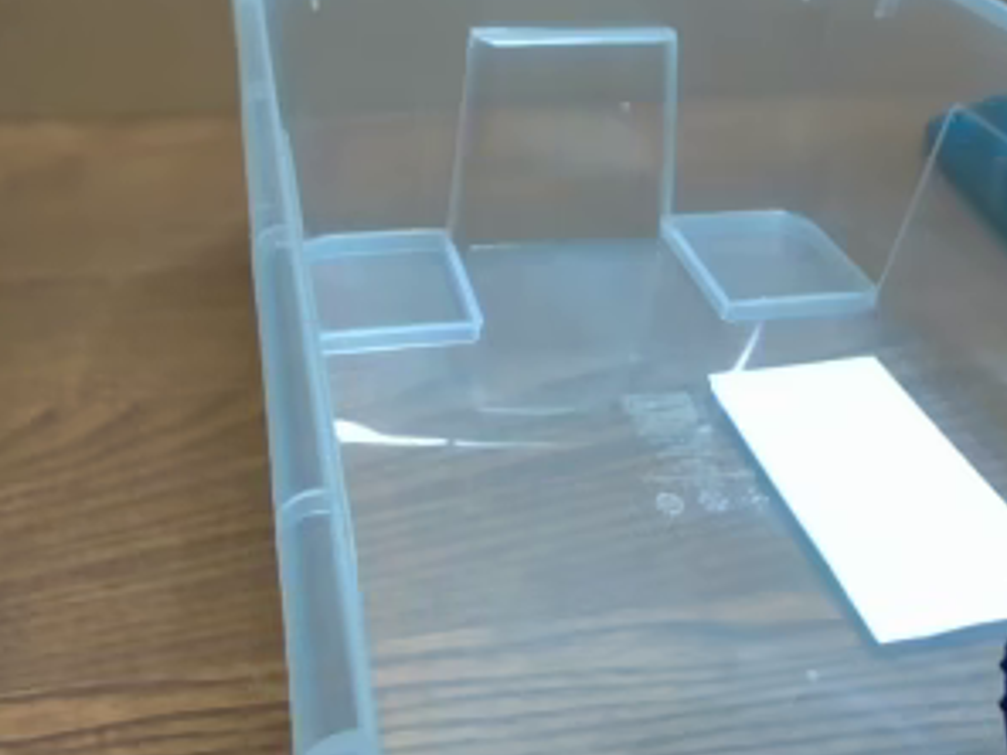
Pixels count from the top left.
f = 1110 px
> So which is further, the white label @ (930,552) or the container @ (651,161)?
the container
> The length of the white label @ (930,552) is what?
118 mm
